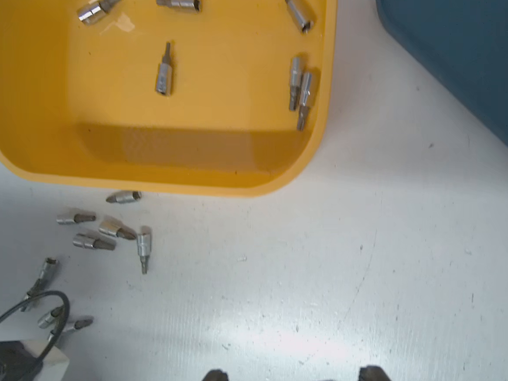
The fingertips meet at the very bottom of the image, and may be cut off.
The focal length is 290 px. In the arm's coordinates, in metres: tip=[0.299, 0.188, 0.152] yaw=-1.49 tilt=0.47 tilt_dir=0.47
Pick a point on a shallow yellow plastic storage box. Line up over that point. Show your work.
Shallow yellow plastic storage box: pixel (80, 124)
Going straight down, the gripper lands at: (305, 270)
Offset right in the image ≈ -0.201 m
Offset up in the image ≈ 0.115 m
Image right, in the arm's axes = (cos(yaw), sin(yaw)) = (cos(-1.49), sin(-1.49)) = (0.081, -0.997)
Image up, in the arm's axes = (-sin(yaw), cos(yaw)) = (0.997, 0.081)
Move = offset right * image right + offset up * image up = -0.201 * (0.081, -0.997) + 0.115 * (0.997, 0.081) = (0.098, 0.210) m
Target = tip + move = (0.299, 0.188) + (0.098, 0.210) = (0.397, 0.398) m
Length of the move = sqrt(0.098^2 + 0.210^2) = 0.232 m
Lined up to begin with (within 0.02 m)? 0.232 >= 0.02, so no
